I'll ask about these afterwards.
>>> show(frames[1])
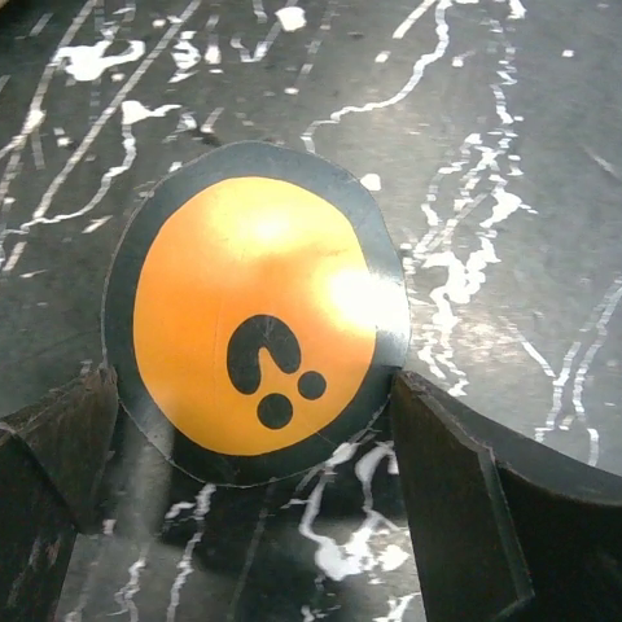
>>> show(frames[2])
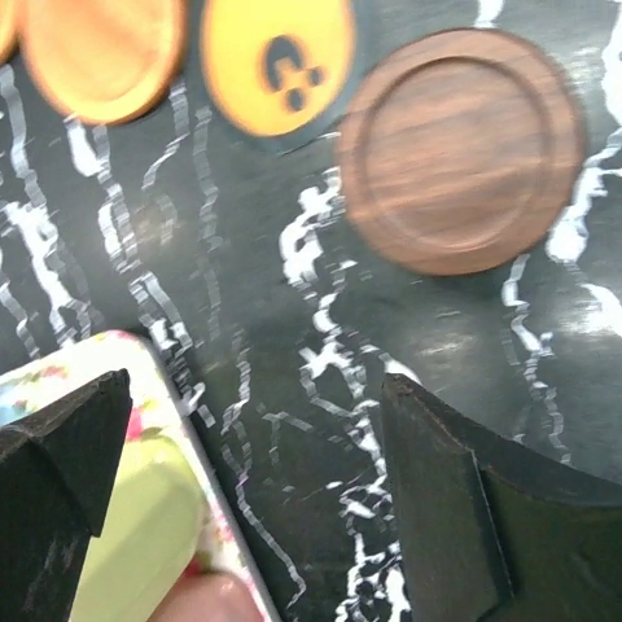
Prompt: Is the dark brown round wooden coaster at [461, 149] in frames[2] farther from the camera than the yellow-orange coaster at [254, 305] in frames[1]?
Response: yep

